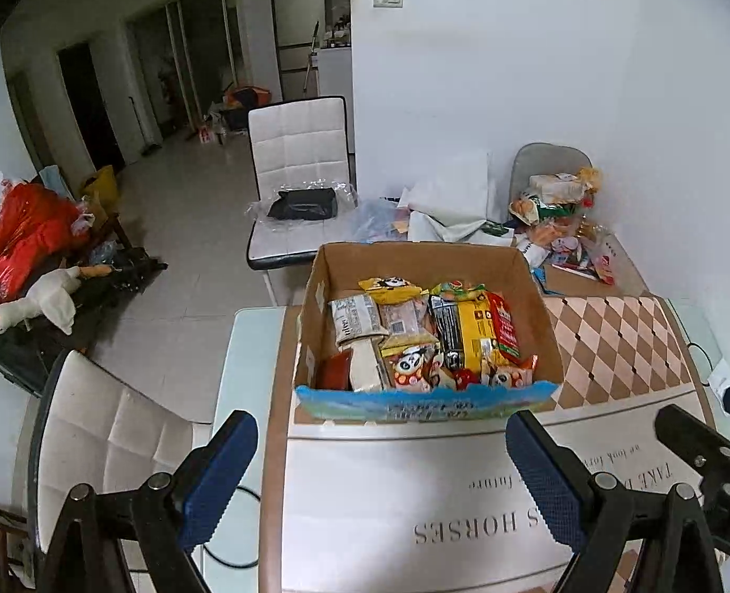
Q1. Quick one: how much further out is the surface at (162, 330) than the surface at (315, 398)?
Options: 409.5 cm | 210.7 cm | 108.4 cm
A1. 108.4 cm

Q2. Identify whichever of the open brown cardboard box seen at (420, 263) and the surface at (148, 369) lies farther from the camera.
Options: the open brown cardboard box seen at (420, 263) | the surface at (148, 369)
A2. the surface at (148, 369)

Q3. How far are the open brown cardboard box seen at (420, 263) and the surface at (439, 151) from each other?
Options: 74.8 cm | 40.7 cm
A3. 74.8 cm

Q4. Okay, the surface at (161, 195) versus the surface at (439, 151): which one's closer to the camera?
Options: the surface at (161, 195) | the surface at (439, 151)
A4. the surface at (439, 151)

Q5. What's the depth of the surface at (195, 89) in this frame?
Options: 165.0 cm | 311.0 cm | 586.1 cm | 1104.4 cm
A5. 311.0 cm

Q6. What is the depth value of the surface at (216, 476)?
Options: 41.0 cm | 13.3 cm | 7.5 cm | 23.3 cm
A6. 7.5 cm

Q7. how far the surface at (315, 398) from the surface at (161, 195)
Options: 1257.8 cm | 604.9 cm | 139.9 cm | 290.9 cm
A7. 290.9 cm

